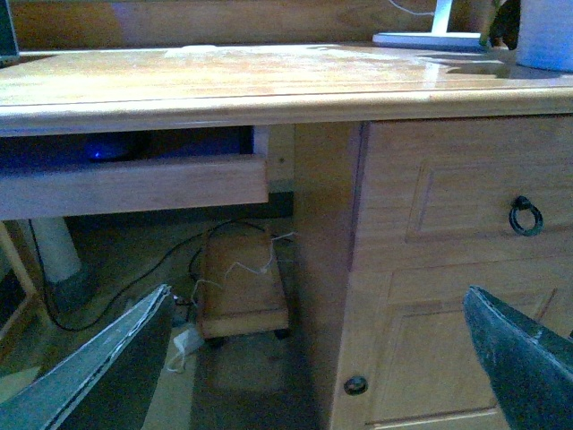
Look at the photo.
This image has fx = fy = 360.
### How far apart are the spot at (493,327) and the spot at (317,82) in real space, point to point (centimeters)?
35.5cm

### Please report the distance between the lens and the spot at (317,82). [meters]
0.395m

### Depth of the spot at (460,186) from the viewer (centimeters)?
40.1cm

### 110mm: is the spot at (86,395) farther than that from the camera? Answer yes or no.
no

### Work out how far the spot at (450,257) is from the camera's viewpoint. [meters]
0.460m

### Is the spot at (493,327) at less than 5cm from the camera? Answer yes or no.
no

